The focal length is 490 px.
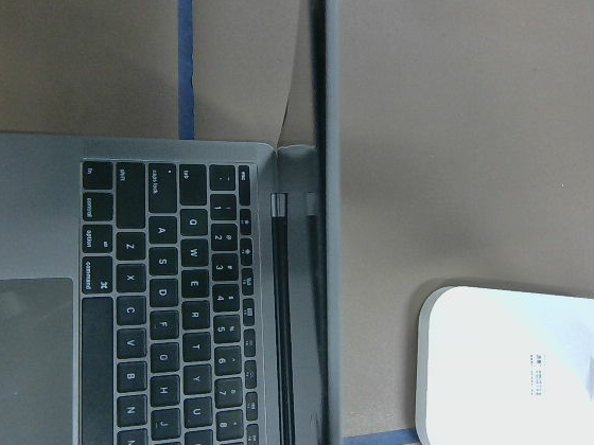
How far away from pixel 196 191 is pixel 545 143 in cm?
28.4

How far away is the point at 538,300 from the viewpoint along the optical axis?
36.4 cm

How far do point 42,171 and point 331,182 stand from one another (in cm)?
23.5

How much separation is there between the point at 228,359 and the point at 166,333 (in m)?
0.041

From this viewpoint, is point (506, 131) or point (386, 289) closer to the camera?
point (386, 289)

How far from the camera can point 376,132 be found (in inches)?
14.16

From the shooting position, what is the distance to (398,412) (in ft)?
1.089

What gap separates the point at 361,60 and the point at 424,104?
0.058 metres

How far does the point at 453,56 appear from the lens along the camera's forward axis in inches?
15.34

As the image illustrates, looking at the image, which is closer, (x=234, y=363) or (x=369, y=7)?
(x=234, y=363)

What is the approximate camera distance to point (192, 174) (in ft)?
1.027

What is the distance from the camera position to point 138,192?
0.992ft

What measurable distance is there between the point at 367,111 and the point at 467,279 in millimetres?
143

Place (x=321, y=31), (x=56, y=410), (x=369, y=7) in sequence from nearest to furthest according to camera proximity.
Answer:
(x=321, y=31) → (x=56, y=410) → (x=369, y=7)

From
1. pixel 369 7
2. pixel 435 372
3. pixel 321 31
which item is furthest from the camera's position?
pixel 369 7

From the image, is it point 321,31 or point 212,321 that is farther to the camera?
point 212,321

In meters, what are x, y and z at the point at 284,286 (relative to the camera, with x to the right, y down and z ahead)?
(-0.008, 0.041, 0.314)

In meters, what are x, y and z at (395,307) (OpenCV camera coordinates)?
(0.068, 0.060, 0.343)

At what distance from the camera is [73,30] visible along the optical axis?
31.0cm

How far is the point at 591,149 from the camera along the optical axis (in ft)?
1.365

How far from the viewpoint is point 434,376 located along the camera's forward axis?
32.8 centimetres

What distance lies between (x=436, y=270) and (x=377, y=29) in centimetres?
18.5

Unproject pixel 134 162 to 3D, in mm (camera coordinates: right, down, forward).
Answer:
(-100, -37, 305)
